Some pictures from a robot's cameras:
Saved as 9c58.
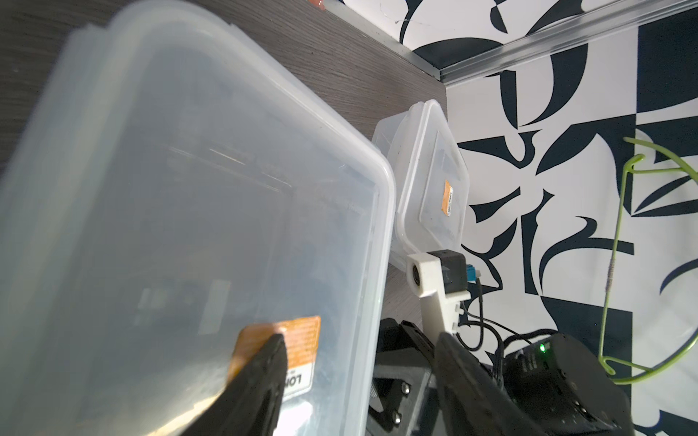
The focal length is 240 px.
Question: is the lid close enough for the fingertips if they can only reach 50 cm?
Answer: Yes

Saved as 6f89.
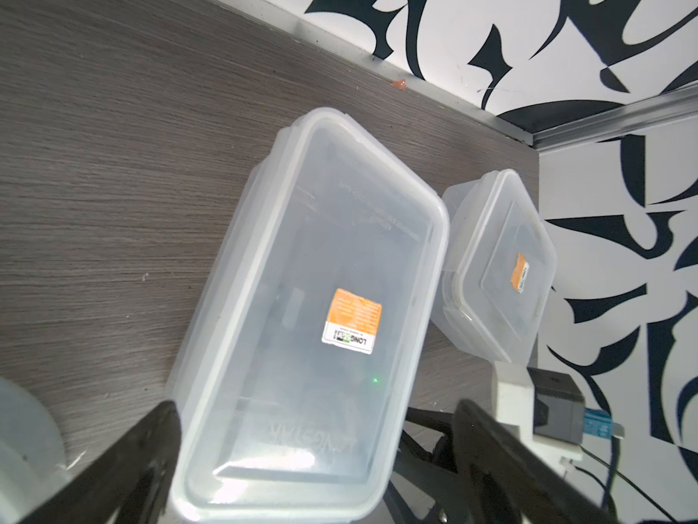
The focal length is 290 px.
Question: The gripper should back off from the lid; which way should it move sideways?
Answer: Right

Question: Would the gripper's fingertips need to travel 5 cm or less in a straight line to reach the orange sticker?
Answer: No

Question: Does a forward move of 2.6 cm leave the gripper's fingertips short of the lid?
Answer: Yes

